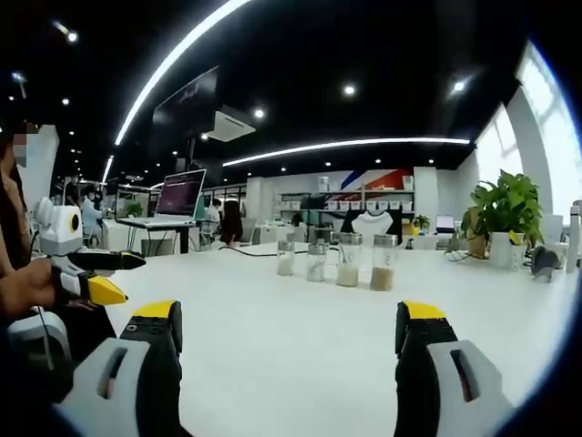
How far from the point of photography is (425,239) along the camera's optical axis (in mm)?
2269

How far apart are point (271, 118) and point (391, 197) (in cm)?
357.1

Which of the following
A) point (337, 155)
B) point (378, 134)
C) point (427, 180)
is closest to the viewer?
point (378, 134)

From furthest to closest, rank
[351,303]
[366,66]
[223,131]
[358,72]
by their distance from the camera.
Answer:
[223,131] > [358,72] > [366,66] > [351,303]

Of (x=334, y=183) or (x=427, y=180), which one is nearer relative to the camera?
(x=427, y=180)

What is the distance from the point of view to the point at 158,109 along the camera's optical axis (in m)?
0.825

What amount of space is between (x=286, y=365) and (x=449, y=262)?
30.03 inches

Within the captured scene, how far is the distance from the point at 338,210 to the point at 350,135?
214.8cm

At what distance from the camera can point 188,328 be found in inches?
7.54

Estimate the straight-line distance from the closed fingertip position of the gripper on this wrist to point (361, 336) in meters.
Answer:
0.142

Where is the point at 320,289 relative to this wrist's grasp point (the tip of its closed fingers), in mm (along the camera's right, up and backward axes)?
(56, -96, -261)

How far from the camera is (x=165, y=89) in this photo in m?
2.095

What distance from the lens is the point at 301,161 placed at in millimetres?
5625

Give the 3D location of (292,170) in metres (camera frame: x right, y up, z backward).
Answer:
(0.099, 1.528, -6.038)

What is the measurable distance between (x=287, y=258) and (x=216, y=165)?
1939 millimetres

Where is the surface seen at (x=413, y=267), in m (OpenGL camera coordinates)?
(0.427, -0.168, -0.546)

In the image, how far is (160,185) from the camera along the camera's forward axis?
484.9cm

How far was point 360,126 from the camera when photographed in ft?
11.476

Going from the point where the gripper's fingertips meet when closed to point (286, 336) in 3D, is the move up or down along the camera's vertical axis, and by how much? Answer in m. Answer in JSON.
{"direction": "down", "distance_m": 0.091}

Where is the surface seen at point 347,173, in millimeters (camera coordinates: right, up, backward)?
(1735, 1332, -5410)

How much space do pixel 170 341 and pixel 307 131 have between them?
4393mm

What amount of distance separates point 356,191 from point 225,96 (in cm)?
407.3

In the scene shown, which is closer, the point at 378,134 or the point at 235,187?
the point at 378,134

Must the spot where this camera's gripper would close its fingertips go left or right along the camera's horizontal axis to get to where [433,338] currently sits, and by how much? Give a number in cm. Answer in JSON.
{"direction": "right", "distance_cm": 5.5}

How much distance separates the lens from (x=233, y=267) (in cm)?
54.4

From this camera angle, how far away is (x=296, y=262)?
653 millimetres

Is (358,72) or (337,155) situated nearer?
(358,72)
